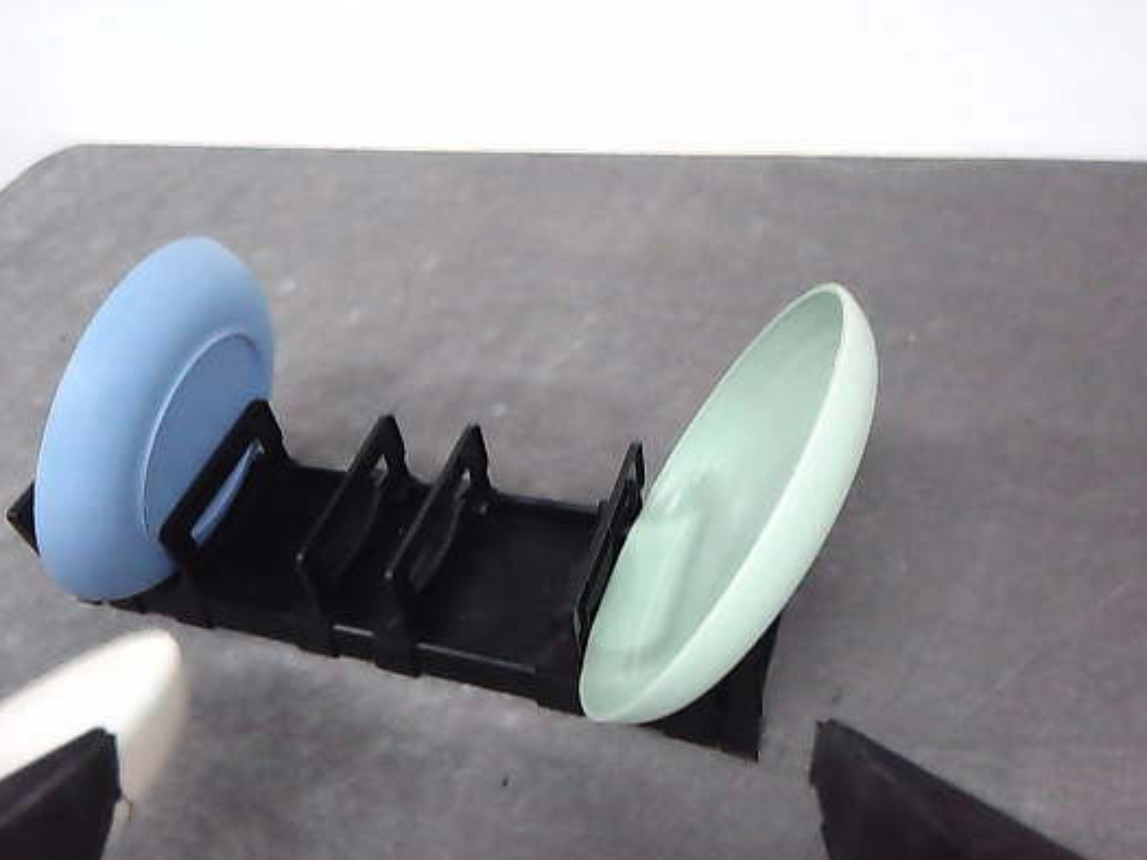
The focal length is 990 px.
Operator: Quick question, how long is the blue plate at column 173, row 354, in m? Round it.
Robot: 0.18 m.
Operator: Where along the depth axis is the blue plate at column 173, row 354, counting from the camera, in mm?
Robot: 460 mm.
